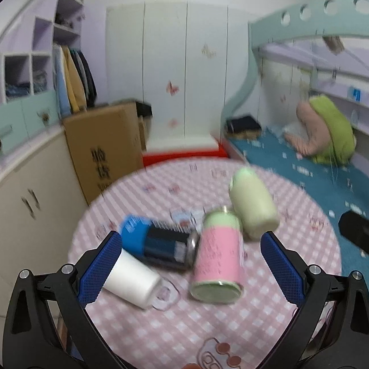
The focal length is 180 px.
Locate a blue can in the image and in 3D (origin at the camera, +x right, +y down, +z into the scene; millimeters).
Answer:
(160, 244), at (-34, 82, 229)

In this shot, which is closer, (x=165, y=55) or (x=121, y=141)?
(x=121, y=141)

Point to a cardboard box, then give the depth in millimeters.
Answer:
(105, 150), 998 millimeters

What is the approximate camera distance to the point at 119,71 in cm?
130.7

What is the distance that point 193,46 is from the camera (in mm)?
1256

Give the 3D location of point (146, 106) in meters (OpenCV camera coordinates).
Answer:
(-0.337, -0.673, 1.396)

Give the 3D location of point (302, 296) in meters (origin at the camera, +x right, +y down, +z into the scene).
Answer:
(0.052, 0.051, 0.053)

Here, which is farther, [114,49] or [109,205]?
[114,49]

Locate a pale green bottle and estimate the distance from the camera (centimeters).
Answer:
(253, 207), 27.6 centimeters

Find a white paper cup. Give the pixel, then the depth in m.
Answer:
(131, 277), 0.185 m

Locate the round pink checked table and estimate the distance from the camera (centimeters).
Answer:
[191, 327], 17.2 centimeters

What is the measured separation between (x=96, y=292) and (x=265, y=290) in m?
0.237

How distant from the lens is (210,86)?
1.494 metres

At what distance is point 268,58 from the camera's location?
1.313 meters

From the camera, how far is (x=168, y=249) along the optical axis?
0.739ft

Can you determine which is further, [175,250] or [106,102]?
[106,102]

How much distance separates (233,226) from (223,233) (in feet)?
0.079

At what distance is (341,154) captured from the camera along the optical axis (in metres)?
0.997

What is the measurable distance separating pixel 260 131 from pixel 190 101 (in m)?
0.733

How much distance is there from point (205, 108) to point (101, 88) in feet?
3.408

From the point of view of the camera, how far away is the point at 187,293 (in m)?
0.218

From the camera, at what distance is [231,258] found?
19.6 cm
